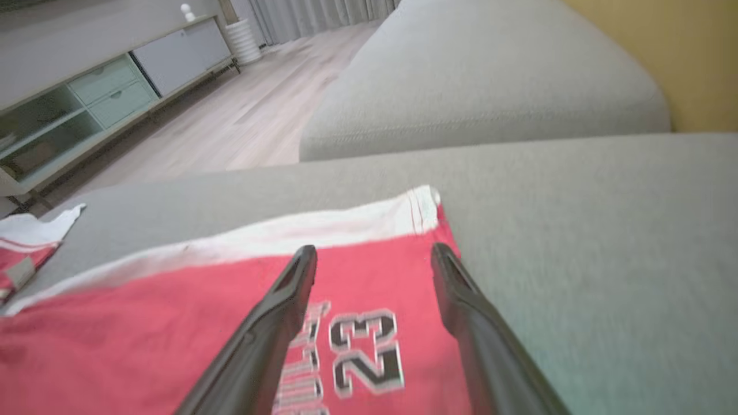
How far away does the wooden floor located at column 219, row 127 sit from the point where this was shot? Measure in feet.
5.6
What's the camera depth reading for the shorts located at column 143, row 323? Measure in feet.
0.5
Determine the distance from the shorts located at column 143, row 323 to the surface at column 123, row 33. Measure in feet.
9.5
Estimate how far from the lens the low cabinet located at column 86, row 93 is. Measure in feet.
5.1
Give me the depth of the surface at column 69, row 79. Measure in feet.
4.8
Straight-line distance, the surface at column 267, row 85 to the wooden floor located at column 219, row 127? Measure in feet.
2.1
Find the distance between the surface at column 267, row 85 and the camera. Measure in feet.
6.9
Please report the distance between the lens and the surface at column 123, row 33. Measure in feet.
6.5
